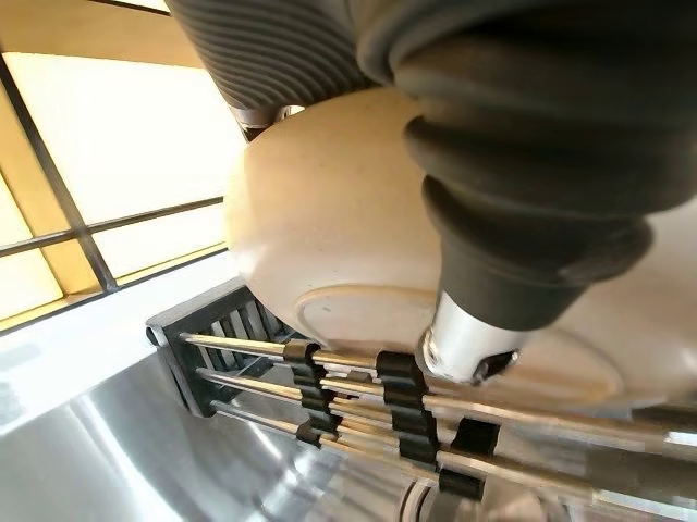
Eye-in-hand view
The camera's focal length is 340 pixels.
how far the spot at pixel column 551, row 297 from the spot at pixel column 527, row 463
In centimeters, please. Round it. 7 centimeters.
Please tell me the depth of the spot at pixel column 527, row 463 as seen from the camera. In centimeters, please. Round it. 11 centimeters.
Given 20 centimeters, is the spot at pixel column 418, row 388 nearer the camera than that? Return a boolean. True
